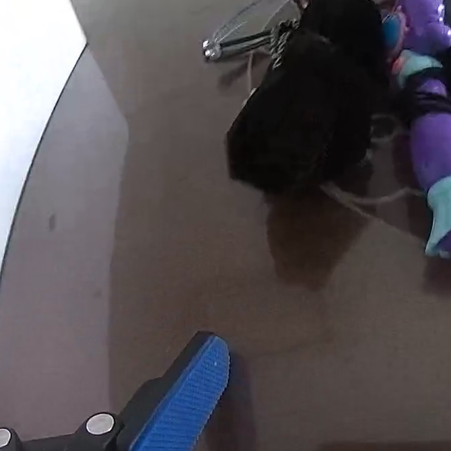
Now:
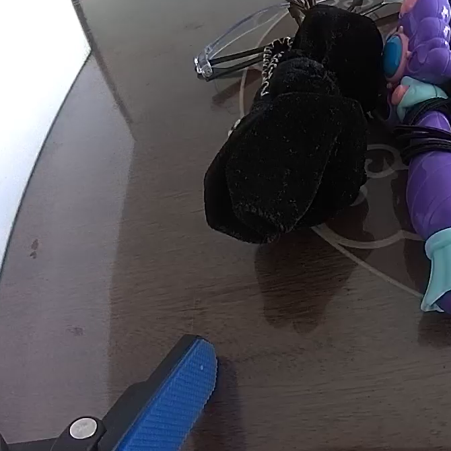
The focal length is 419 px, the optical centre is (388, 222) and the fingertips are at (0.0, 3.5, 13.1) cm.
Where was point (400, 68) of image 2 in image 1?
[399, 42]
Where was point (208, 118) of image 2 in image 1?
[213, 100]
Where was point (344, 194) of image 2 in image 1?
[352, 154]
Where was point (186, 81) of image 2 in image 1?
[184, 72]
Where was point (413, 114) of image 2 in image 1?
[412, 81]
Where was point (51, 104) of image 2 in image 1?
[51, 95]
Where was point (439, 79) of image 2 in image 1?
[435, 51]
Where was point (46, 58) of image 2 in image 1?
[44, 50]
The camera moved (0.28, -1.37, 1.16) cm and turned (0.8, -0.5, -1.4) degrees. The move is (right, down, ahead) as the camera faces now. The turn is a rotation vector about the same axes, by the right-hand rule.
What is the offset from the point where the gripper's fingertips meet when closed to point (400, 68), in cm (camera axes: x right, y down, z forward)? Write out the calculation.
Match in image 1: (399, 42)
Lens distortion: too large to triangulate
Depth by eye: about 14.8 cm
Right of the camera: about 0.5 cm
Down from the camera: about -5.7 cm
From the fingertips = (right, down, depth) - fingertips = (0.5, -5.7, 14.8) - (0.0, 3.5, 13.1) = (0.5, -9.2, 1.7) cm
If I closed now, would that point be between the fingertips? no
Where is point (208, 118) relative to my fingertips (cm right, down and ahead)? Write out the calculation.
Match in image 1: (213, 100)
Lens distortion: too large to triangulate
Depth by eye: about 19.0 cm
Right of the camera: about -9.0 cm
Down from the camera: about -5.2 cm
From the fingertips = (right, down, depth) - fingertips = (-9.0, -5.2, 19.0) - (0.0, 3.5, 13.1) = (-9.0, -8.7, 5.9) cm
If I closed now, would that point be between the fingertips? no
